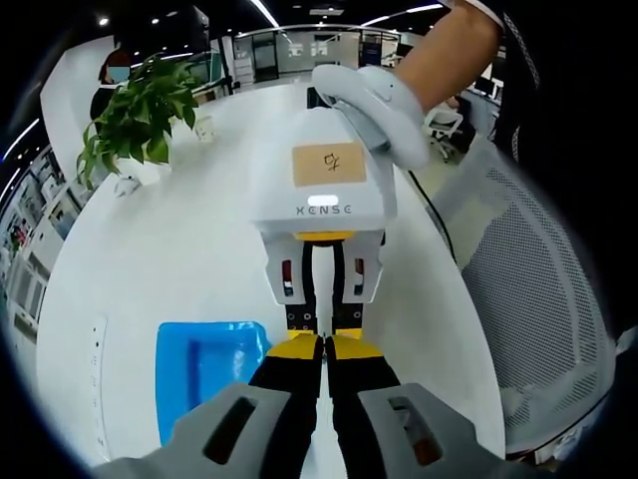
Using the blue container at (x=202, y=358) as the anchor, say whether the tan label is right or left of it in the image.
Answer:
right
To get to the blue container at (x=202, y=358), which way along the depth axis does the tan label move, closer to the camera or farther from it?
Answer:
farther
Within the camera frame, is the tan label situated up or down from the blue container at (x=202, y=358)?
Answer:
up
